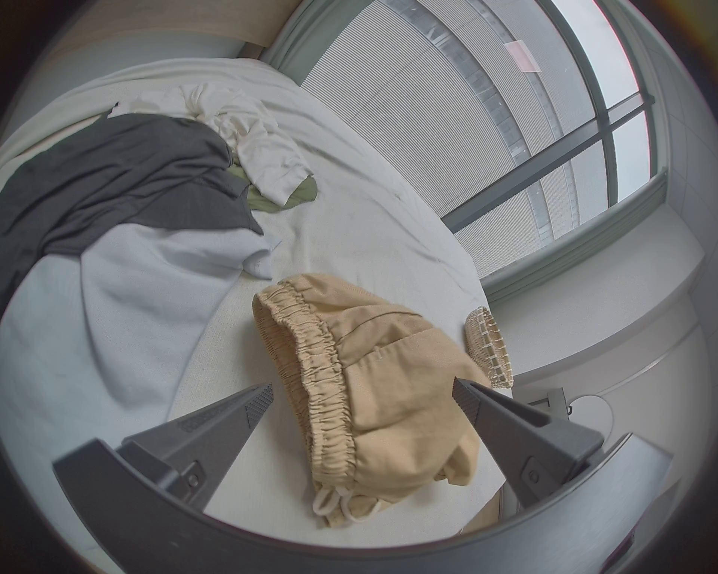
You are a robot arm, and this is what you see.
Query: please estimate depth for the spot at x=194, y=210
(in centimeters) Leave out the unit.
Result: 14.1
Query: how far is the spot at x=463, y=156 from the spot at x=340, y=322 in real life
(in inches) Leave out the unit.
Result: 55.4
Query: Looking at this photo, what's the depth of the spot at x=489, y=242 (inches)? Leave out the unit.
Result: 53.4
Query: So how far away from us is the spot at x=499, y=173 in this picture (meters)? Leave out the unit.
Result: 1.047
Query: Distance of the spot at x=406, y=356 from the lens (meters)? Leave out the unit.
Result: 0.147
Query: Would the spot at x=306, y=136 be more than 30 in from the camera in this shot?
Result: no
